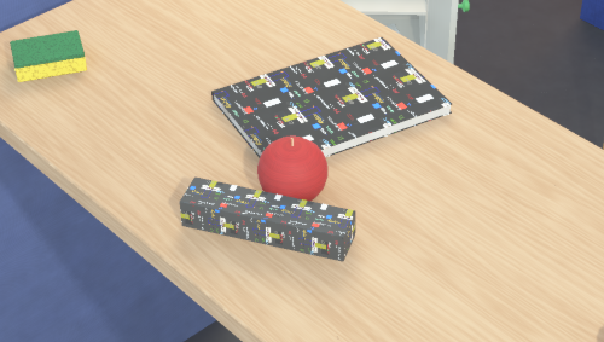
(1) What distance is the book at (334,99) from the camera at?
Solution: About 1.54 m
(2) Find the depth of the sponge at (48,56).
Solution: About 1.59 m
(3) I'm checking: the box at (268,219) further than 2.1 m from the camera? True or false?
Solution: False
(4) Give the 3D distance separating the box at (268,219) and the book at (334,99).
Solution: About 0.26 m
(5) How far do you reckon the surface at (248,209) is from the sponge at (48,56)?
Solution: About 0.41 m
